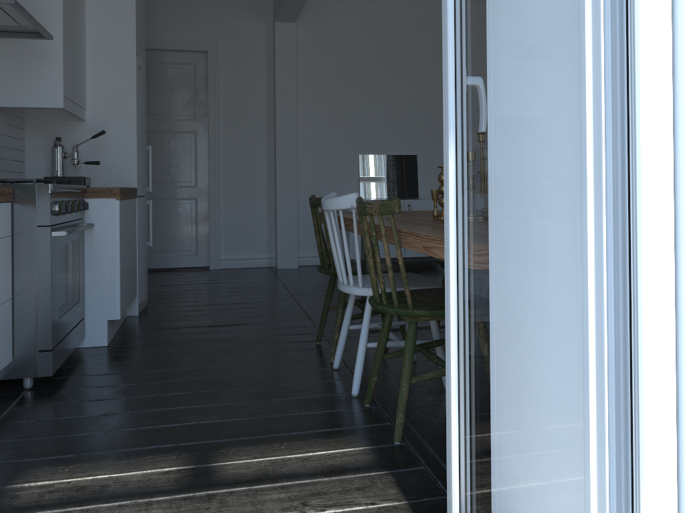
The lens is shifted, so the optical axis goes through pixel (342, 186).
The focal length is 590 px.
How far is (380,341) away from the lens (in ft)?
7.51

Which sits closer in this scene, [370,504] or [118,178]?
[370,504]

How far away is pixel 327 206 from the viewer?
254 cm

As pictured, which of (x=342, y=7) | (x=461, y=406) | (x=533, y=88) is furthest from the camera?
(x=533, y=88)

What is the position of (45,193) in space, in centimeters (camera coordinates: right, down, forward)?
(-128, 3, 254)

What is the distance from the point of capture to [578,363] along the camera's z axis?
14142 millimetres

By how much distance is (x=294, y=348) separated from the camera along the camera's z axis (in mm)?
3169

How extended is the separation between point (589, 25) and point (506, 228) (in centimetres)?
1383

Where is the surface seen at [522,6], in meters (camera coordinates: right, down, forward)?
(4.30, -4.31, 14.09)

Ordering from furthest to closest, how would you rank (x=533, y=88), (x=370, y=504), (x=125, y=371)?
(x=533, y=88) → (x=125, y=371) → (x=370, y=504)

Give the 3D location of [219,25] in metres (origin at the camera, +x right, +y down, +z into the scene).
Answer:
(-1.34, -1.74, 6.38)

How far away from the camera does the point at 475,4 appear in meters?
13.4

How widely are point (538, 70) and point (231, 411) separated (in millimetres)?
13908

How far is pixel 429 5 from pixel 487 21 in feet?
24.0

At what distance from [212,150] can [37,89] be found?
3037mm

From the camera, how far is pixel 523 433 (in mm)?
12892

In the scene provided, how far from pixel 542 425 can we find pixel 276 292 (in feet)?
35.2

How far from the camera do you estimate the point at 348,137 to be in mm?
6687

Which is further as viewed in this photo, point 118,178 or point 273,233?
point 273,233

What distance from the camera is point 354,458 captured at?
1.87 metres

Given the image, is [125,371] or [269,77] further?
[269,77]

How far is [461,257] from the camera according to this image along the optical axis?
684cm

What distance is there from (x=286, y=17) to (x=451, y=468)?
18.0ft
